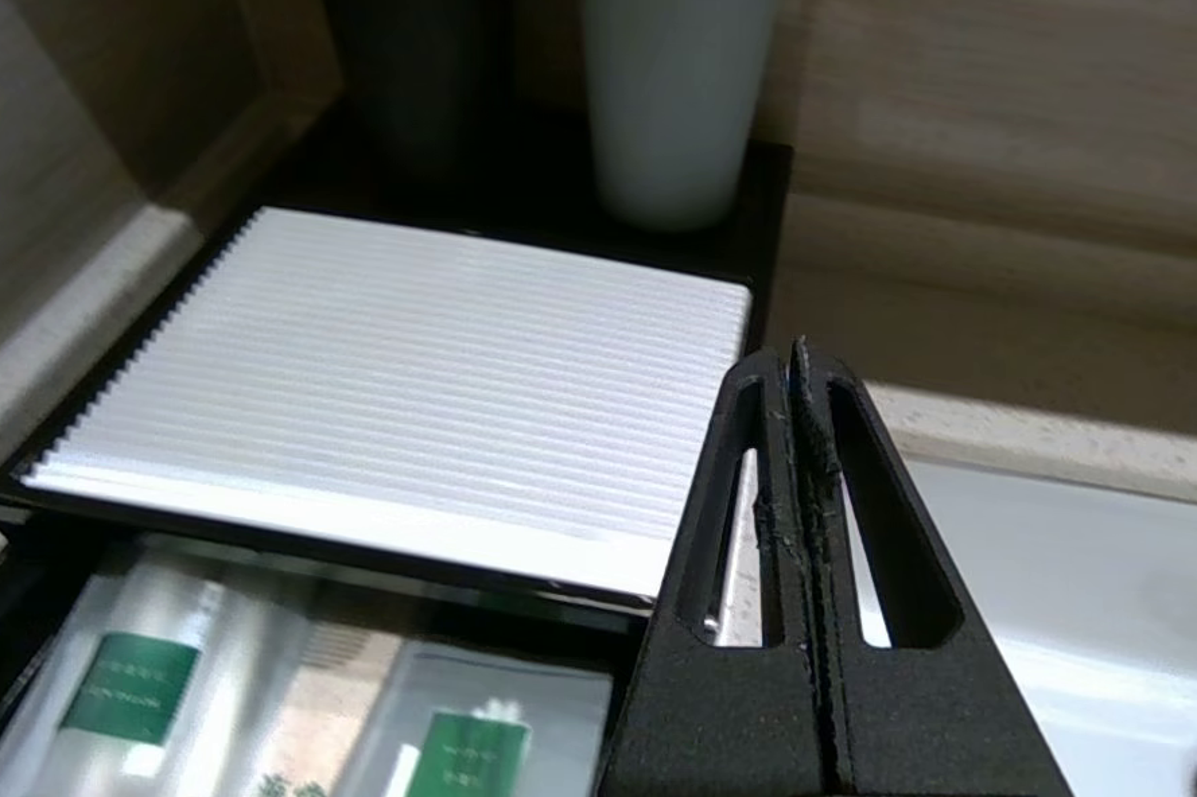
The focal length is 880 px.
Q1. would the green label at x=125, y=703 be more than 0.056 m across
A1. no

